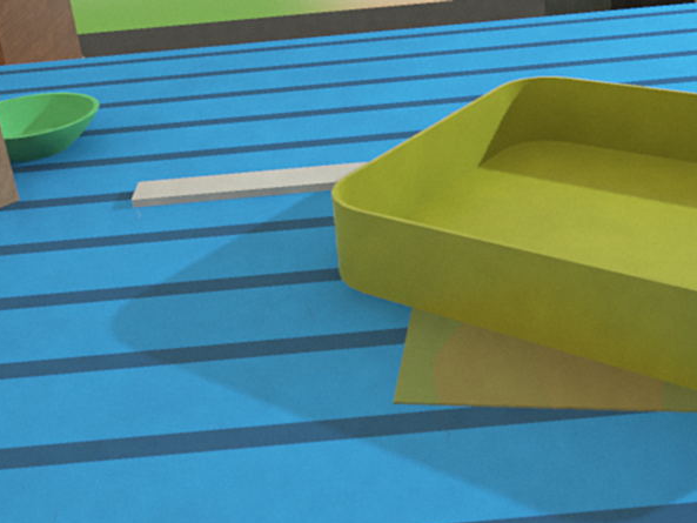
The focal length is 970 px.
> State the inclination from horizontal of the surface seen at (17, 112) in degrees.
47 degrees
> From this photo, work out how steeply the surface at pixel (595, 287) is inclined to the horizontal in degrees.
90 degrees
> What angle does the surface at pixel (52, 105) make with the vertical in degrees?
41 degrees
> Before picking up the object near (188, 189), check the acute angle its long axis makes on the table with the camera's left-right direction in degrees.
2 degrees
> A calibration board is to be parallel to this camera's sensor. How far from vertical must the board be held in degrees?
27 degrees
